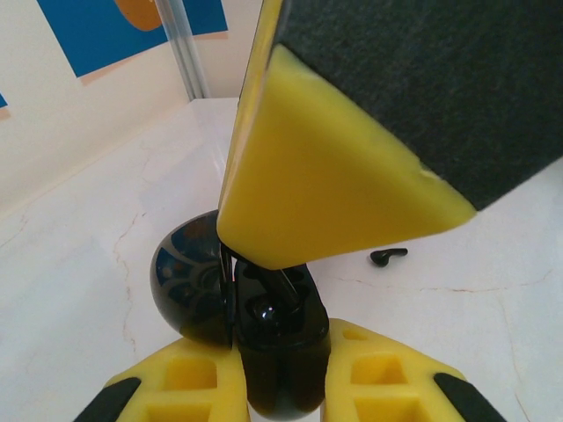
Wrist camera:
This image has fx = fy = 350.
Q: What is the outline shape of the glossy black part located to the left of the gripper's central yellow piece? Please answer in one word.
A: Round
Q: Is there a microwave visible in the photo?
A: No, there is no microwave visible in the photo.
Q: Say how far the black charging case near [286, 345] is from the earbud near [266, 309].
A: 11 mm
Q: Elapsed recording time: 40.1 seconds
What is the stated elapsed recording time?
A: 40.1 seconds
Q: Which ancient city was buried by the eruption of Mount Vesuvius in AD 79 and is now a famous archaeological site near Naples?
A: Pompeii
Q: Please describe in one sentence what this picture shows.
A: A yellow and black gripper is positioned over a glossy black earbud case on a white, veined surface, with a small black earbud lying nearby.
